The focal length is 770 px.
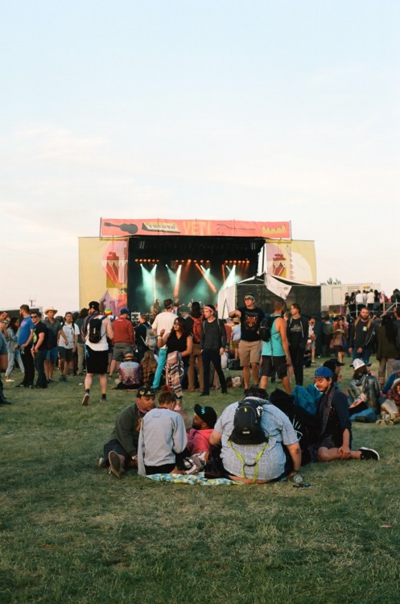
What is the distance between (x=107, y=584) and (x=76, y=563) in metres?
0.42

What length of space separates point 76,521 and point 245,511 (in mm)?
1256

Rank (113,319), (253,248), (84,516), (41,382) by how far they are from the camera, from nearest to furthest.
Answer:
(84,516) → (41,382) → (113,319) → (253,248)

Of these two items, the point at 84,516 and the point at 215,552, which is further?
the point at 84,516

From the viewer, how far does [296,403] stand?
8.27 meters

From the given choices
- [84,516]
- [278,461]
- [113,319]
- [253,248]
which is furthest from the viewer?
[253,248]

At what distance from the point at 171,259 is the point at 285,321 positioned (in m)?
22.6

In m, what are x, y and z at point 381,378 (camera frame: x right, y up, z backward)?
(3.52, -1.49, -14.83)

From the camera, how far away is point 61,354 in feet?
63.2

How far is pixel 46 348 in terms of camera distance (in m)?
16.8

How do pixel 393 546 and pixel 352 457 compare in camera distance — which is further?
pixel 352 457

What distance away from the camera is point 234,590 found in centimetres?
399

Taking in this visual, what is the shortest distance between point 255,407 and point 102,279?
2673 centimetres

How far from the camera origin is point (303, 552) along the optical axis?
15.3 ft

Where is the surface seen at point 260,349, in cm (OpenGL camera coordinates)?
(111, -88, -1411)

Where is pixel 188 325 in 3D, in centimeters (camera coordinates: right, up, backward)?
(-22, -46, -1492)

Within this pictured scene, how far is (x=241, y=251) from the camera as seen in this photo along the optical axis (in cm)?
3581

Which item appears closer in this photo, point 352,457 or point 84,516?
point 84,516

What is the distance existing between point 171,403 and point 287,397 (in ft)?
3.96

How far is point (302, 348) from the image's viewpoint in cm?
1494

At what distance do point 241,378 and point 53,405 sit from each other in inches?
175

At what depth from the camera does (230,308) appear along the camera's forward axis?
27.6 m

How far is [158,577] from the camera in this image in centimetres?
421
